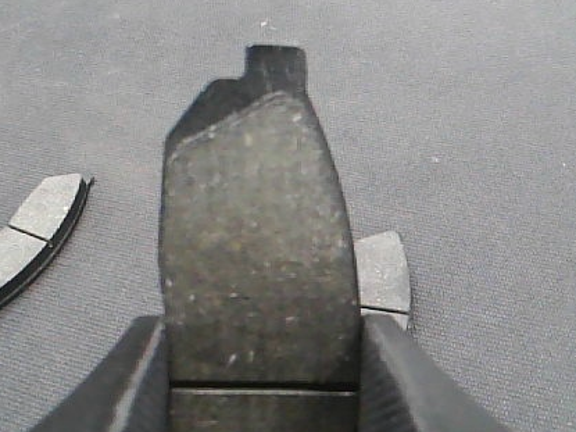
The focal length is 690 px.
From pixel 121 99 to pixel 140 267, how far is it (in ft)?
0.477

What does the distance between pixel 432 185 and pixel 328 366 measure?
30.3 centimetres

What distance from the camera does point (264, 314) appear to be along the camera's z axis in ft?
0.377

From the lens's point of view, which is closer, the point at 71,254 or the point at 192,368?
the point at 192,368

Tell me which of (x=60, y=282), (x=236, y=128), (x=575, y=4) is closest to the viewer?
(x=236, y=128)

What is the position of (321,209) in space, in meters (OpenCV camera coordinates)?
(0.006, -0.001, 0.113)

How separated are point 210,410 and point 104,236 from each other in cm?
30.4

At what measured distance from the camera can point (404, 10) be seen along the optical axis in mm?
512

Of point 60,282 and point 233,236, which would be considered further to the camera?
point 60,282

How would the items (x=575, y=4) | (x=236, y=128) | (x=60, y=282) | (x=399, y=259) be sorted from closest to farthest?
(x=236, y=128) → (x=399, y=259) → (x=60, y=282) → (x=575, y=4)

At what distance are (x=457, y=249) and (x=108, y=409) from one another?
12.36 inches

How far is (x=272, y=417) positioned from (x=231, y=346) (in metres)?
0.014

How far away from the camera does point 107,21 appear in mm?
536

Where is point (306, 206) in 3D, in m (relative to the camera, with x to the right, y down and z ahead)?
(0.003, -0.002, 0.113)

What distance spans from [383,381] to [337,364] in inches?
0.67

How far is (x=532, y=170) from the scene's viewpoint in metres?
0.407

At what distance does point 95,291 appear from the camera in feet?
1.255

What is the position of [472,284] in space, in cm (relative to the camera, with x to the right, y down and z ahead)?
(9.6, 3.5, 36.4)

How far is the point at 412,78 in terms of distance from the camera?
18.32 inches

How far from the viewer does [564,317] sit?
0.349 metres

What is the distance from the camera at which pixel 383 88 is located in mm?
462

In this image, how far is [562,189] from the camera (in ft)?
1.303

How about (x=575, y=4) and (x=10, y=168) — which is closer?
(x=10, y=168)
